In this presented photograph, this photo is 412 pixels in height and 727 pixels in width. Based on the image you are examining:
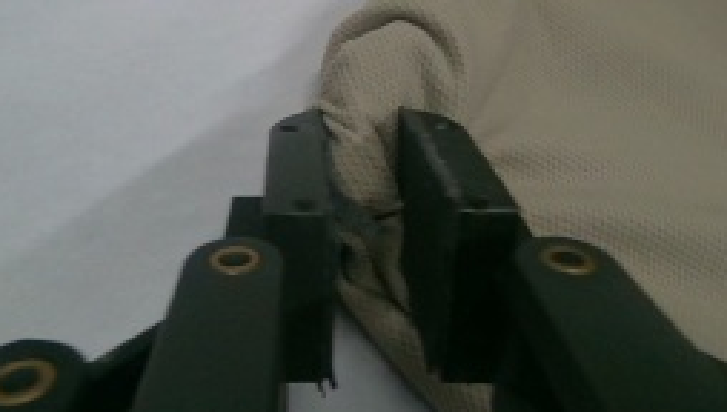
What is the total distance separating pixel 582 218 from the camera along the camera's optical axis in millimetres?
119

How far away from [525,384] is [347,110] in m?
0.052

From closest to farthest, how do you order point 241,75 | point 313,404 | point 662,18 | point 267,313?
point 267,313 → point 313,404 → point 241,75 → point 662,18

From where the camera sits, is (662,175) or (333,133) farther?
(662,175)

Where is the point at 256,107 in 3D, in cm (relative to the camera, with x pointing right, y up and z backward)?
(-2.3, 2.1, -12.8)

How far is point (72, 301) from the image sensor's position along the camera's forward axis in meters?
0.103

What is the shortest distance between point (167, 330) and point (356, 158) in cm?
4.9

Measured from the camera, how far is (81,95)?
11.7 centimetres

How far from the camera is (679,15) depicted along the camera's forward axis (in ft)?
0.581

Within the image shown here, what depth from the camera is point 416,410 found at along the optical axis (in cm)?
10.3

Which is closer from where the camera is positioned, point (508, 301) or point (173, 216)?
point (508, 301)

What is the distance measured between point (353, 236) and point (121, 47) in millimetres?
66

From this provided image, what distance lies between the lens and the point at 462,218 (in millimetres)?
76

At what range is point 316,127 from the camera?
0.329 ft

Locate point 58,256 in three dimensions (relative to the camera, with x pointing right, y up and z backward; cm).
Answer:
(-5.3, -0.9, -10.5)

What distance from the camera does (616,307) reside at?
2.65 inches

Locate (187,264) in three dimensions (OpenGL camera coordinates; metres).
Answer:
(-0.020, -0.007, -0.070)

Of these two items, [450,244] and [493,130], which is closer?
[450,244]

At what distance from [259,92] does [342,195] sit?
4.3 centimetres

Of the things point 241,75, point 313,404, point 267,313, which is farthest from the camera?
point 241,75

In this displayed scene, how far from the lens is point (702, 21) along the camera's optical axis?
18.0cm

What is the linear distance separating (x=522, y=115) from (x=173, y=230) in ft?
0.241

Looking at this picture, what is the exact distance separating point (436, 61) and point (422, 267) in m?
0.043
